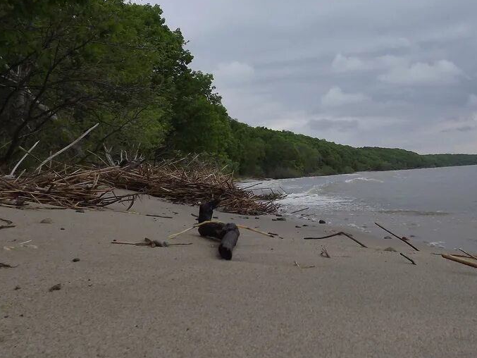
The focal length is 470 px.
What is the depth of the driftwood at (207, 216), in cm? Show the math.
Opposite edges: (213, 199), (213, 239)
Actual span ≈ 30.4 cm
Span in the image = 239 − 199 = 40 px
Depth = focal length × actual span ÷ span in the image = 470 × 30.4 ÷ 40 = 357.2 cm
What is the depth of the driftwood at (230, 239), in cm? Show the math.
Opposite edges: (234, 223), (222, 259)
Actual span ≈ 23.7 cm
Span in the image = √((234 − 222)² + (259 − 223)²) = 38 px
Depth = focal length × actual span ÷ span in the image = 470 × 23.7 ÷ 38 = 293.1 cm
